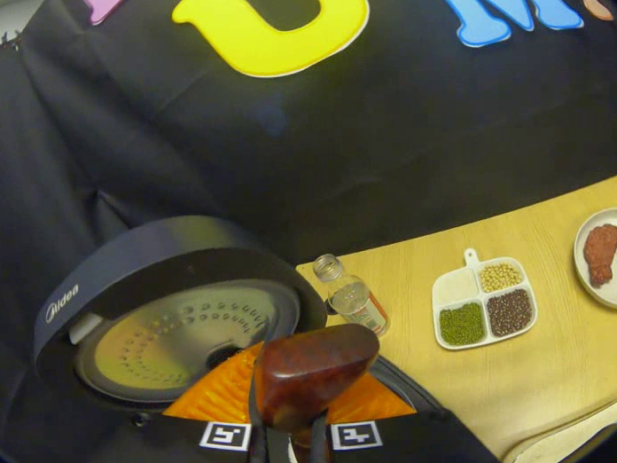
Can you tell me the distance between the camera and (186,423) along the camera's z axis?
59mm

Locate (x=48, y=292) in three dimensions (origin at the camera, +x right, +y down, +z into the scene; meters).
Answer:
(-0.762, 0.212, 0.548)

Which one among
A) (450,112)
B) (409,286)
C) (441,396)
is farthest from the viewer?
(409,286)

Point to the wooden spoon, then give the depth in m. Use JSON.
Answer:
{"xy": [308, 371], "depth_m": 0.066}

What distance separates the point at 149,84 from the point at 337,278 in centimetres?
55.3

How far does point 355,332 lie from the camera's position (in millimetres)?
81

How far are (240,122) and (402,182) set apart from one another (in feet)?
1.060

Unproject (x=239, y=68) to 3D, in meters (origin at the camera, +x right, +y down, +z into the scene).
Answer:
(-0.112, -0.317, 0.400)

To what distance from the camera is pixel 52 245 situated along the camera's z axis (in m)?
0.609

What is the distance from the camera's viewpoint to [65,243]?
65.0cm

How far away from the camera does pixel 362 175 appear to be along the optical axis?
50.9 centimetres

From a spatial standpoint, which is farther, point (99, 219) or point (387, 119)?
point (99, 219)

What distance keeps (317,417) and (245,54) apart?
0.523 metres

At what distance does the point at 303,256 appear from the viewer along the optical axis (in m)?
0.655

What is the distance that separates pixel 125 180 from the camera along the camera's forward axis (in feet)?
2.022

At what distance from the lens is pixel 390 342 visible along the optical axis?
41.8 centimetres

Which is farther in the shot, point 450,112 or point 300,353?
point 450,112

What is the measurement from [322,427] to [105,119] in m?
0.789
